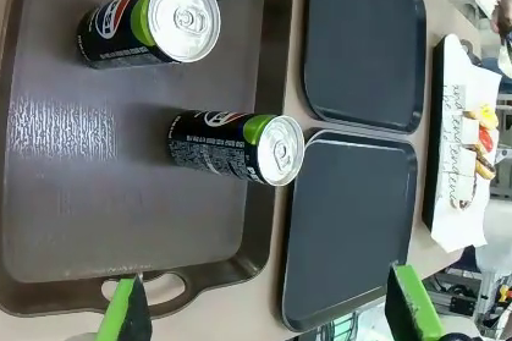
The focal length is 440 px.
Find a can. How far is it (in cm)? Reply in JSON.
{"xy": [257, 148], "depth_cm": 30.3}
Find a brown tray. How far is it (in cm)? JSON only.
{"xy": [88, 203], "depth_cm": 33.8}
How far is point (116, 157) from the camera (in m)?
0.35
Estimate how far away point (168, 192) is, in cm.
39.2
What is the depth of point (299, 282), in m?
0.54
